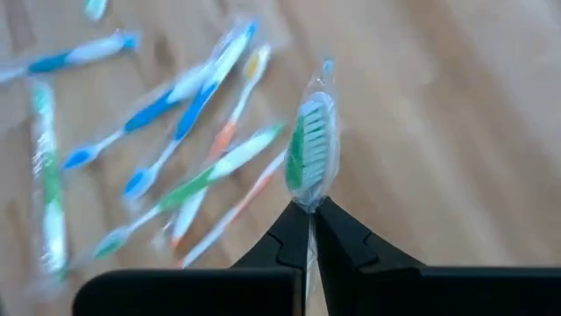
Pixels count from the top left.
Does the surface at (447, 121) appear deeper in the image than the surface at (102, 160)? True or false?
false
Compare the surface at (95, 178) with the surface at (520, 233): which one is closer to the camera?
surface at (520, 233)
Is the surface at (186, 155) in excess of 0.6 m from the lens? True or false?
false
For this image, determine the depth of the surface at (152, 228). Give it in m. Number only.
0.245
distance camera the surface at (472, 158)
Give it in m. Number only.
0.206
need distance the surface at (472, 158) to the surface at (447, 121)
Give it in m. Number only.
0.032
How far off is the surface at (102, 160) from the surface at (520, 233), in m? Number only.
0.343
